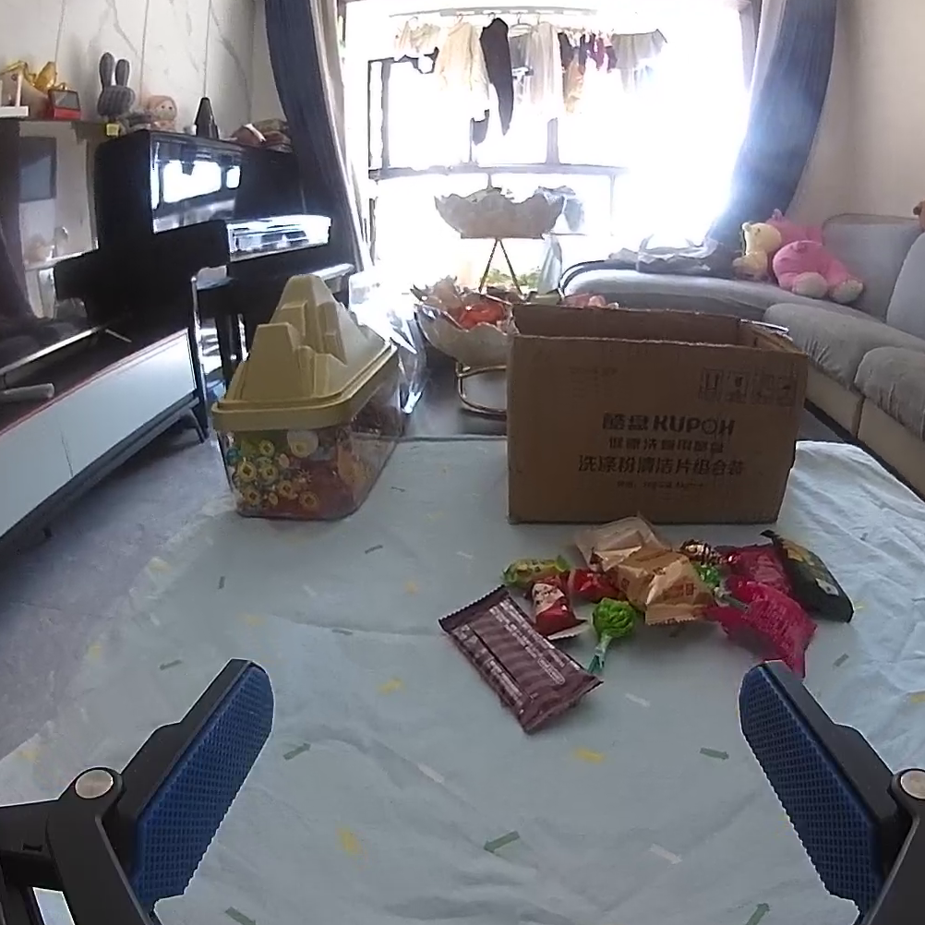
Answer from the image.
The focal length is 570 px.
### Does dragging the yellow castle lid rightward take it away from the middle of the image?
no

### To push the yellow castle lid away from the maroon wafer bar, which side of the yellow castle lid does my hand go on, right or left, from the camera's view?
right

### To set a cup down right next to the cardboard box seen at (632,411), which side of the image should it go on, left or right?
right

